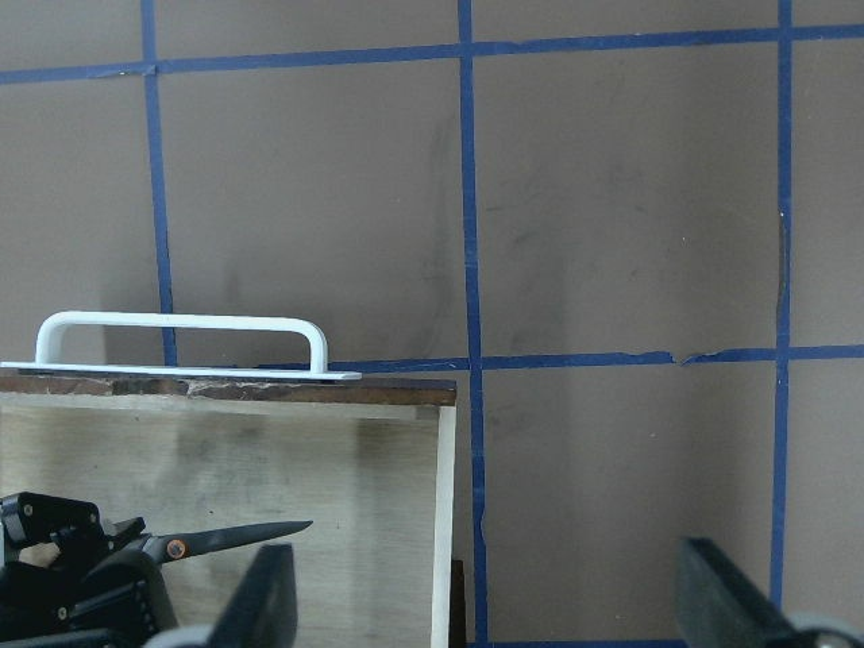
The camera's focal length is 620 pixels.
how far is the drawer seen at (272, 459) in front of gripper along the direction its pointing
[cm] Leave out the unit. 21.8
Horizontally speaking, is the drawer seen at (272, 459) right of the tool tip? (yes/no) no
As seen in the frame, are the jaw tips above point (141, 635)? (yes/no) yes
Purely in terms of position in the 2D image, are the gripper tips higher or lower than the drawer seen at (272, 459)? lower
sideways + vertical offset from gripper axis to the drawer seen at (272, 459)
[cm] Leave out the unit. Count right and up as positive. (-11.2, -4.4)
